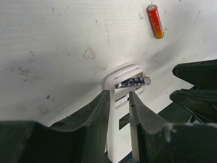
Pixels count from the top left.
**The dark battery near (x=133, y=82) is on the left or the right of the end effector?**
right

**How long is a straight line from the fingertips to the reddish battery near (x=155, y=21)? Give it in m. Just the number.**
0.093

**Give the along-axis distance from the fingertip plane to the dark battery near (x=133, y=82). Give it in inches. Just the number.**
0.9

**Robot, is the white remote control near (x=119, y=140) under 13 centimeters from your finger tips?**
Yes

